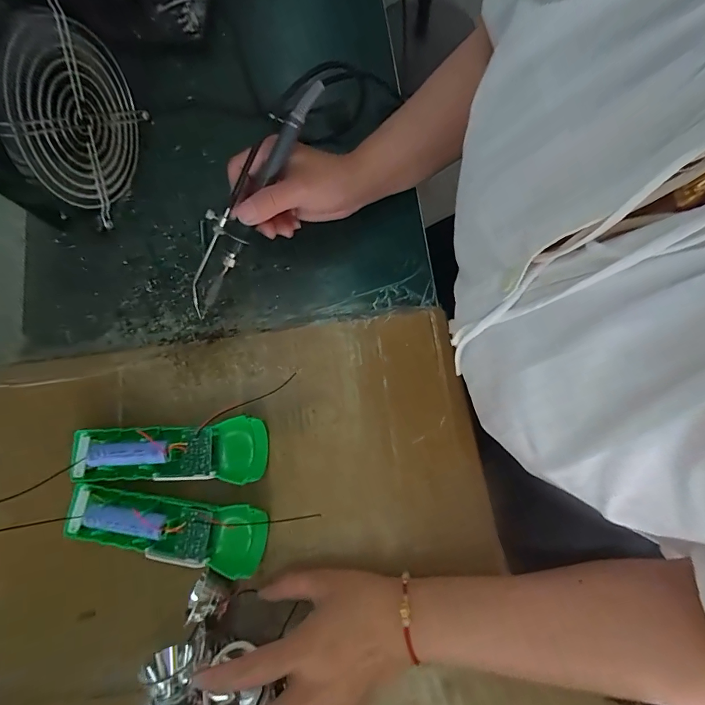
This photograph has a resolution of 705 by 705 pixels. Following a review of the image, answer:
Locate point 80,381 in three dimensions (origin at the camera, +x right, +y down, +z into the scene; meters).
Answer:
(-0.237, 0.025, 0.347)

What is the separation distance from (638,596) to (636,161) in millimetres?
238

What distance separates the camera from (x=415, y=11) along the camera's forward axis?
93.7 cm

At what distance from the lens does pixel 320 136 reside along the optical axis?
0.391 metres

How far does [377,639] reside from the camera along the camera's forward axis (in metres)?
0.262

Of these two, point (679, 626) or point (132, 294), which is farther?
point (132, 294)

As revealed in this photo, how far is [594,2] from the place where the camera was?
180mm

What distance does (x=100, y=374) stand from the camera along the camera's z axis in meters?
0.349

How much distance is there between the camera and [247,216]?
0.313 m

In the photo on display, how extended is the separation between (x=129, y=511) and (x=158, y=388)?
0.328ft

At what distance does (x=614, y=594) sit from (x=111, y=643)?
0.356m

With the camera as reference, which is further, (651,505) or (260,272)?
(260,272)

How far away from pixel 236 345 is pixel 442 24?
1.174 m

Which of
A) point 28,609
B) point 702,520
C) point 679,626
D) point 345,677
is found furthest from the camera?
point 28,609

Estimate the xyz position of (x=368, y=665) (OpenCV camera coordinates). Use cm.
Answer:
(1.0, 20.2, 25.7)

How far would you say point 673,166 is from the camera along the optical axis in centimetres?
15.2

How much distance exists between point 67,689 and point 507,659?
0.318 m

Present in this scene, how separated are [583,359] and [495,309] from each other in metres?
0.056

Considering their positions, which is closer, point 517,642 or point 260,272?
point 517,642

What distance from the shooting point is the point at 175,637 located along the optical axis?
303 millimetres

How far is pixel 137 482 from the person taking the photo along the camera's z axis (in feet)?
1.029

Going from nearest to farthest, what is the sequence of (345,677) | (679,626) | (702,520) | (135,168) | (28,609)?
(702,520) < (679,626) < (345,677) < (28,609) < (135,168)

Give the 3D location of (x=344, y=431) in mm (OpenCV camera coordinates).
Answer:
(-7, 68, 341)
